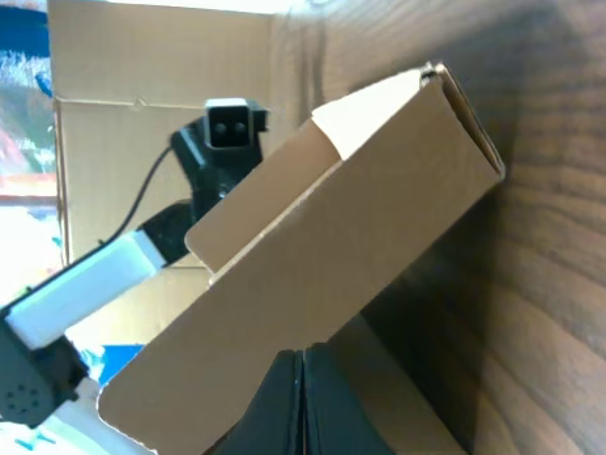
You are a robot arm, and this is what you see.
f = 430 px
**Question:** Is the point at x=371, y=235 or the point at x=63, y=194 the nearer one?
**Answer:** Pretty sure it's the point at x=371, y=235.

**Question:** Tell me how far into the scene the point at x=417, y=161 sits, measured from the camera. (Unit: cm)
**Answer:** 11.7 cm.

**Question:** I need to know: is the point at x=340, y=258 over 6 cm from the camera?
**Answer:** yes

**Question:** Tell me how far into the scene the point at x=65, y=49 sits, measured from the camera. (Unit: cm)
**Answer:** The point at x=65, y=49 sits about 91.1 cm away.

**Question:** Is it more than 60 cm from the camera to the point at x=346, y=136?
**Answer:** no

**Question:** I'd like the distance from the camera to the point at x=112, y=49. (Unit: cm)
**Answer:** It's about 92.0 cm away.

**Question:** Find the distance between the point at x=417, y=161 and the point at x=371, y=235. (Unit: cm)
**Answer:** Around 2.4 cm.

